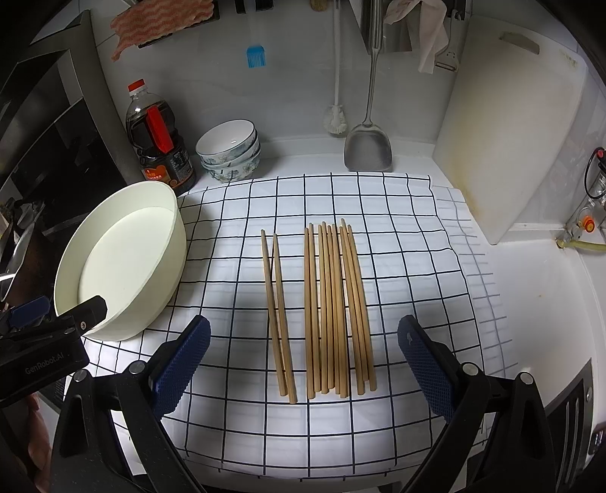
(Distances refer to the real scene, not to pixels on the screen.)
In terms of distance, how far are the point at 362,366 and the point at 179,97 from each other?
557 mm

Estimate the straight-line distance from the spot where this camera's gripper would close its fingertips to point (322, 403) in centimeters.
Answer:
15.4

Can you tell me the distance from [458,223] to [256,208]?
0.363 meters

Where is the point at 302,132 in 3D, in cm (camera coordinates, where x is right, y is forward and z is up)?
(-0.5, 44.2, 26.8)

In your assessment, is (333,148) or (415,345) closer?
(415,345)

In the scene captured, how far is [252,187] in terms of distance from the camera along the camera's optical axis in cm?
39.0

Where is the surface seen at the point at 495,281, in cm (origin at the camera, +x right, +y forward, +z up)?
(31.4, 28.6, -3.8)

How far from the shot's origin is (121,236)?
13.41 inches

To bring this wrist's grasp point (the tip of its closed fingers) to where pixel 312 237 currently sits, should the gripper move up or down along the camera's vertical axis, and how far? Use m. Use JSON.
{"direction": "up", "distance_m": 0.068}

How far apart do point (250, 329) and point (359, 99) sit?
45.0cm

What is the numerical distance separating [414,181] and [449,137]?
16.6cm

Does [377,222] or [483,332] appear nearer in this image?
[483,332]

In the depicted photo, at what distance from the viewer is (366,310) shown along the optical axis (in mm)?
278

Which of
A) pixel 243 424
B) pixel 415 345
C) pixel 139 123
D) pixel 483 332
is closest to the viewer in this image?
pixel 415 345

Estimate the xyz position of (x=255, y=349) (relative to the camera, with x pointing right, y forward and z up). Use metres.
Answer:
(-0.058, 0.259, -0.107)

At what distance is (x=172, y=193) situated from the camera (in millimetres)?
303

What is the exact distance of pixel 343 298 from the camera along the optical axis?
0.952 feet

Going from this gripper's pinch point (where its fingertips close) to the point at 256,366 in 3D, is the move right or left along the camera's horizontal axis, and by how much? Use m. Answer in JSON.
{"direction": "left", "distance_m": 0.057}

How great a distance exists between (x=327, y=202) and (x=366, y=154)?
0.122 metres

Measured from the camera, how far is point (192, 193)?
1.336 ft

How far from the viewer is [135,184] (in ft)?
1.097

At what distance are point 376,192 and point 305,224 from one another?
139 millimetres

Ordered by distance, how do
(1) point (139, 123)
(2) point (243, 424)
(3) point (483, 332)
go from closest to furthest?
(2) point (243, 424), (3) point (483, 332), (1) point (139, 123)

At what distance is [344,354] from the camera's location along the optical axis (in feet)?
0.814

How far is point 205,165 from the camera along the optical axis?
37.0cm

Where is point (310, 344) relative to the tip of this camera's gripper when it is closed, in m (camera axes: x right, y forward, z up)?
(0.006, 0.128, -0.062)

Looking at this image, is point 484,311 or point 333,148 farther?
point 333,148
